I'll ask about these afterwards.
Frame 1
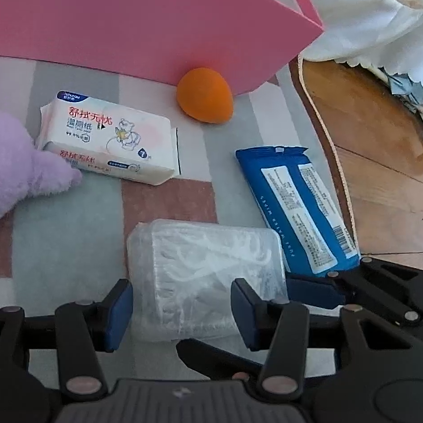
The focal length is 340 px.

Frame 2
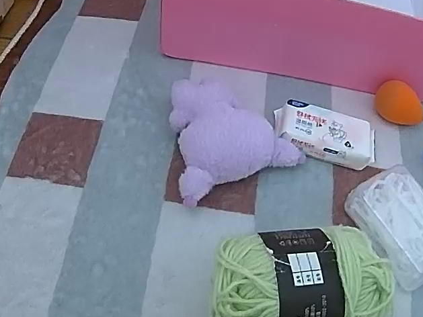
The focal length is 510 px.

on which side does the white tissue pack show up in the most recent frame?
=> right
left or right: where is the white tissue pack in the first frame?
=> left
